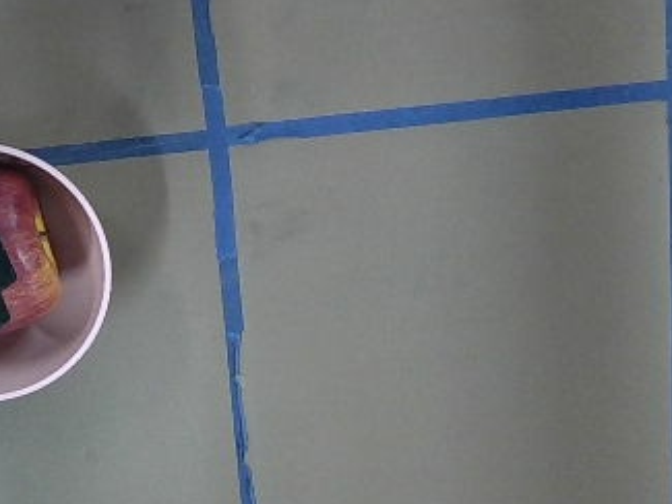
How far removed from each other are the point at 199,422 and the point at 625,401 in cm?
23.0

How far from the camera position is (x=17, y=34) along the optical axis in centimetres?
44.9

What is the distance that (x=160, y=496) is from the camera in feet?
1.674

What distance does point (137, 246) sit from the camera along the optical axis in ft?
1.579

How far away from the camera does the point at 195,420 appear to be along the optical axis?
50.5cm

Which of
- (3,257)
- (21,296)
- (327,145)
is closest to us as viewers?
(3,257)

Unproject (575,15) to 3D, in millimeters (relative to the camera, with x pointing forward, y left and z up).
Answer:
(495, -119, 119)

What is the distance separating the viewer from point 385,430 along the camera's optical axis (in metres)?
0.523

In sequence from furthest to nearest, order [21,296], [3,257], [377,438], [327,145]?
[377,438] → [327,145] → [21,296] → [3,257]

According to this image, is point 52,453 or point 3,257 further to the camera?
point 52,453

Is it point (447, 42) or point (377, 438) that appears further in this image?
point (377, 438)

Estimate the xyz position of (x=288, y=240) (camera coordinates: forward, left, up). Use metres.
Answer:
(0.493, 0.025, 0.006)

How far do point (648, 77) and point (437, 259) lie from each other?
0.141 meters

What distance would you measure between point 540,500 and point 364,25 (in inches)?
10.83

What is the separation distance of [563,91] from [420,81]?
0.241ft

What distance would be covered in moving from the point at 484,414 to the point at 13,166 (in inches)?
10.97

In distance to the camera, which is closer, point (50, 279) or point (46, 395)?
point (50, 279)

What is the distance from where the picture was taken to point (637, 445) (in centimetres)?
55.0

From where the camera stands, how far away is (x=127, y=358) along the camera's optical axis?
49.2 centimetres

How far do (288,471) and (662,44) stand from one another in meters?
0.293

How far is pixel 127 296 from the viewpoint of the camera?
19.11 inches

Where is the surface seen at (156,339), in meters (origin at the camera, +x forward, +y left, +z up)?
(0.493, 0.093, -0.046)

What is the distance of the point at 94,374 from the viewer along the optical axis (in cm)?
49.1
